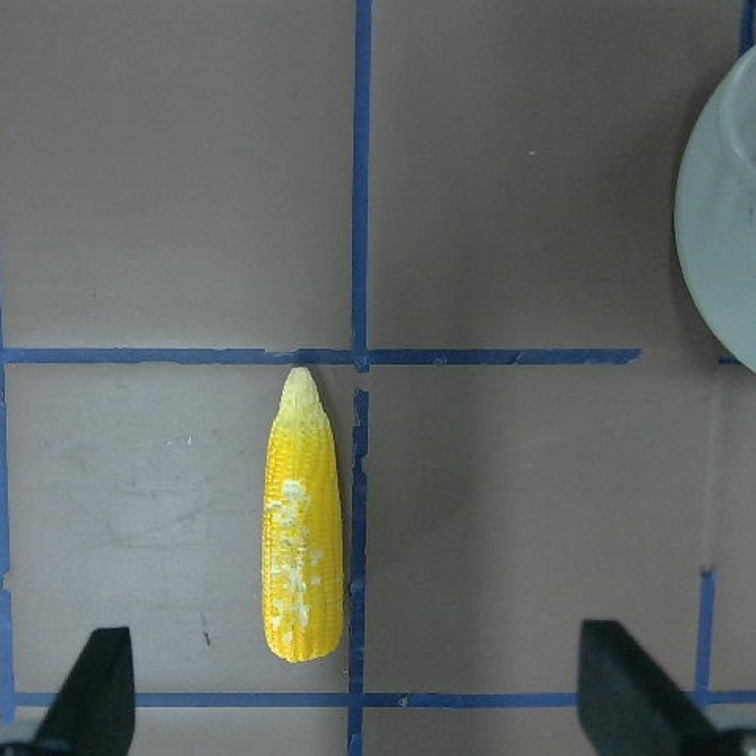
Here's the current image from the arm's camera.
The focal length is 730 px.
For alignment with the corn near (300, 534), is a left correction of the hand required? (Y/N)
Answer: Y.
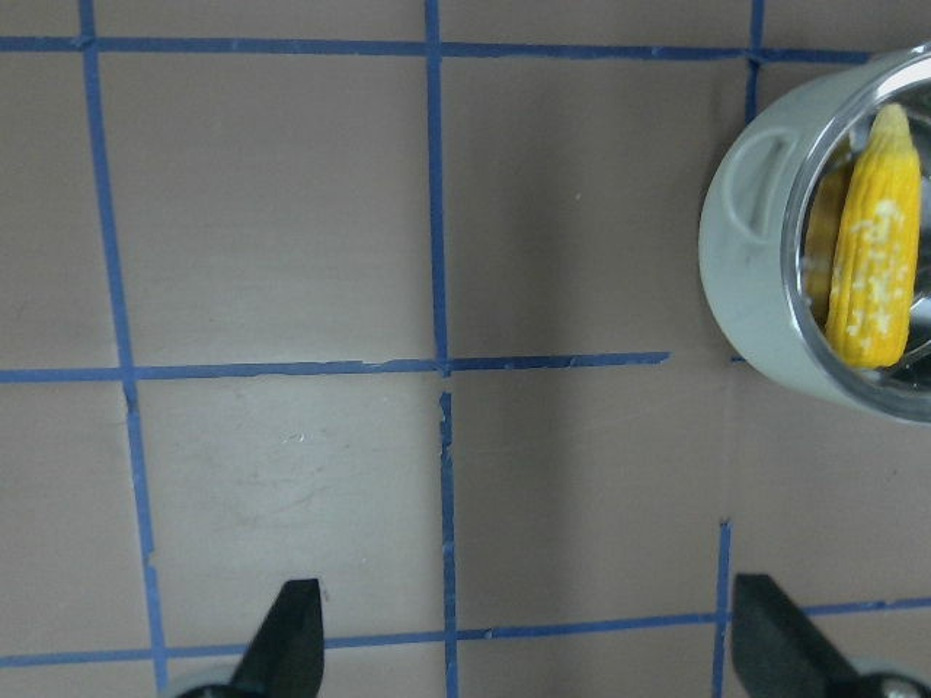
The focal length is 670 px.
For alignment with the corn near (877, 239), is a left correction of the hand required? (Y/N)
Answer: N.
